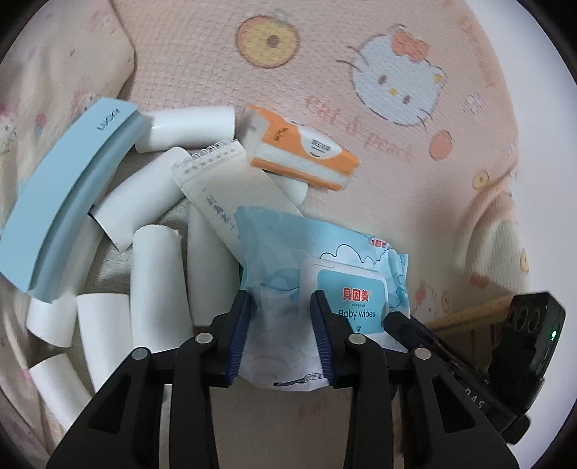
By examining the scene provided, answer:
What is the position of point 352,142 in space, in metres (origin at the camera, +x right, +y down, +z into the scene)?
(0.096, -0.138, 0.279)

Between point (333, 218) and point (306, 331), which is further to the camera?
point (333, 218)

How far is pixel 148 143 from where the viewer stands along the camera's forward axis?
16.2 centimetres

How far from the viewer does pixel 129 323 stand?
4.52 inches

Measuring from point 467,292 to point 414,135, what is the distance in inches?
16.32

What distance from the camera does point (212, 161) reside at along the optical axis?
0.549ft

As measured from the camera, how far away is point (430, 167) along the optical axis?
336 mm

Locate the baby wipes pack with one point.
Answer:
[356,286]

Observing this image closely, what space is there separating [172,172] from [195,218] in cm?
4.1

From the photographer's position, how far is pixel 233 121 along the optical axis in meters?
0.186

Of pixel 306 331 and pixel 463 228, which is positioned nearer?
pixel 306 331

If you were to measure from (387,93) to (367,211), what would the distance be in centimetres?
18.6

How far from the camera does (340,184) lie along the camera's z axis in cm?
22.5

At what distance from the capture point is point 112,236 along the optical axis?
12.3cm

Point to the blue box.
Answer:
(69, 195)

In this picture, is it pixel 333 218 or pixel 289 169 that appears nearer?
pixel 289 169

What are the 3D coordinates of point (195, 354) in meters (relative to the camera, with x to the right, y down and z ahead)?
(-0.031, 0.040, 0.065)

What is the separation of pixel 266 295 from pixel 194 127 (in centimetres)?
16.5

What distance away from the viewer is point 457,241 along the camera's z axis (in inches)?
17.18

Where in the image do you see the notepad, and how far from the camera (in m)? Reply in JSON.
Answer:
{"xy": [231, 184], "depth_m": 0.170}

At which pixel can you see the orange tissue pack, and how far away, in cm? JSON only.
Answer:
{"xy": [303, 152], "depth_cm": 18.0}
